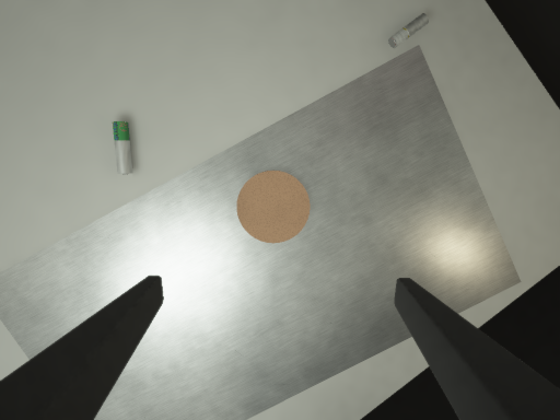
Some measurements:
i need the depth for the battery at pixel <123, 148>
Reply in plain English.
The distance between the lens and the battery at pixel <123, 148> is 0.402 m.

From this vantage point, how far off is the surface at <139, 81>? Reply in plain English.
Relative to the camera, the surface at <139, 81> sits at a depth of 0.408 m.

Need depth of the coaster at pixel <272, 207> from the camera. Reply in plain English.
Seen from the camera, the coaster at pixel <272, 207> lies at a depth of 0.431 m.

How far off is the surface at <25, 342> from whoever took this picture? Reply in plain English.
The surface at <25, 342> is at a depth of 0.453 m.

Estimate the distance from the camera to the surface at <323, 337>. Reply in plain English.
Relative to the camera, the surface at <323, 337> sits at a depth of 0.465 m.

